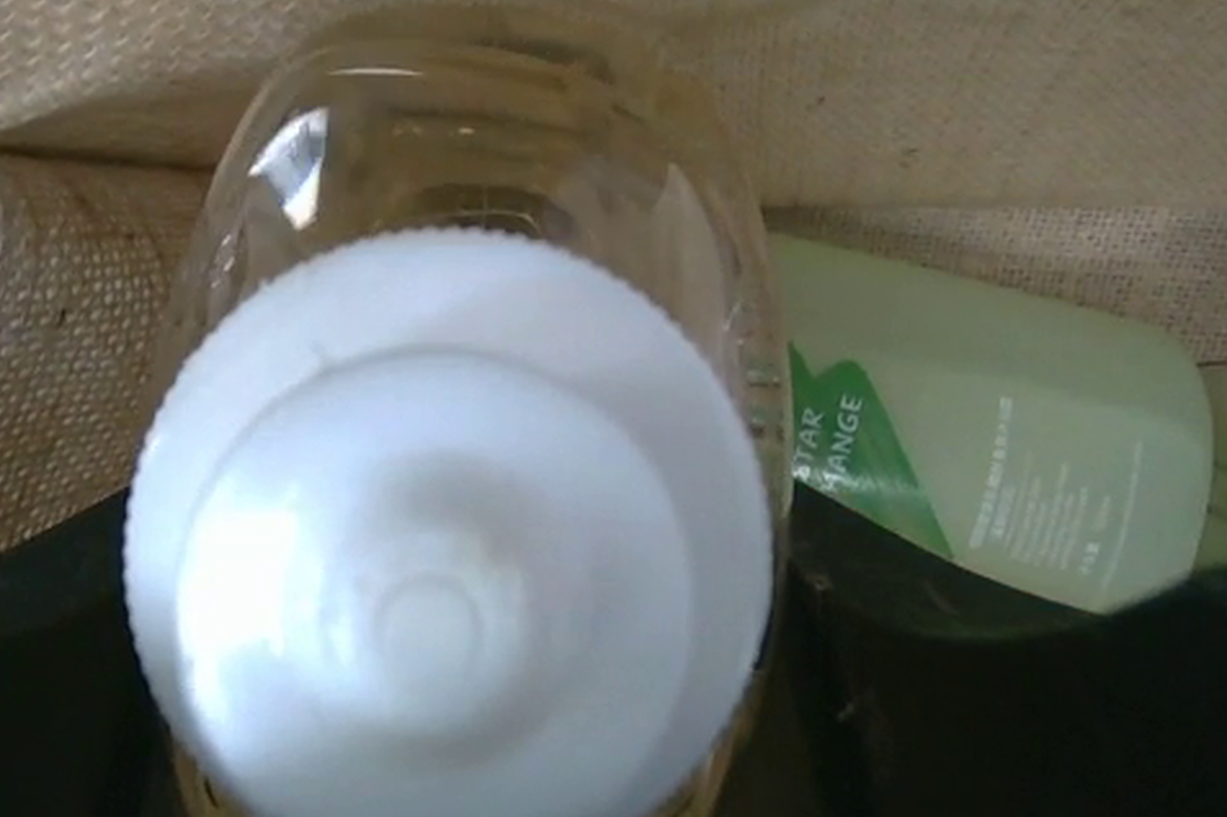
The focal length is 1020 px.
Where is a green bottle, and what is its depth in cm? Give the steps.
Pixel: (1024, 434)
Endpoints: (795, 385), (1210, 490)
Size in pixels = sqrt((1210 - 795)^2 + (490 - 385)^2) = 428 px
Real size ≈ 8.5 cm
Distance = focal length * real size / size in pixels = 1020 * 8.5 / 428 = 20.3 cm
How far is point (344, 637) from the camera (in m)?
0.066
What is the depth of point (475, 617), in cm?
6.6
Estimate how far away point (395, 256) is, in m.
0.070
